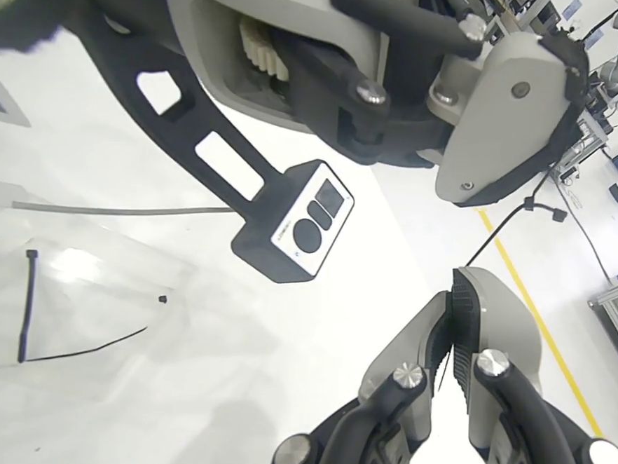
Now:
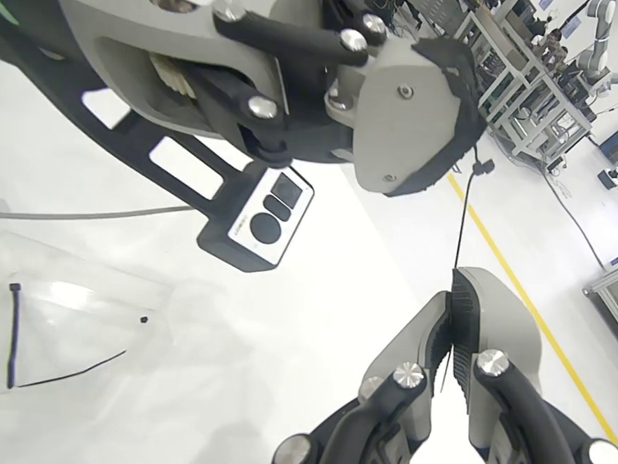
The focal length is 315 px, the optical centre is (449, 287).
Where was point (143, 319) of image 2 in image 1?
[162, 298]
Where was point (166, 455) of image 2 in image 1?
[175, 445]
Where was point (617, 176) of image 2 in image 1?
out of view
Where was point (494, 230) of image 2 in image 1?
[503, 235]
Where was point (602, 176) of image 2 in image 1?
[613, 189]
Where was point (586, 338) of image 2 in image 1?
[588, 351]
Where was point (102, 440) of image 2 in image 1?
[110, 424]
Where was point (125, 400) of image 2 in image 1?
[136, 383]
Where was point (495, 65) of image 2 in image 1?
hidden
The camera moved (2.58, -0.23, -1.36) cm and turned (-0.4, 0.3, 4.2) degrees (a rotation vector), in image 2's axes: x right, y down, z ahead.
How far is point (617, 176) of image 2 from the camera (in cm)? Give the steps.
Same point in image 1: out of view, so can't triangulate
Estimated depth: about 593.0 cm
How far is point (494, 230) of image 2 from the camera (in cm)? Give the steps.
Same point in image 1: (503, 235)
Lens distortion: small
Without the rotation = (503, 235) rotated by (0.4, -0.3, -4.2) degrees = (497, 229)
Disparity in x = 497 - 494 = 3 px, too small to triangulate
Estimated depth: about 239.4 cm
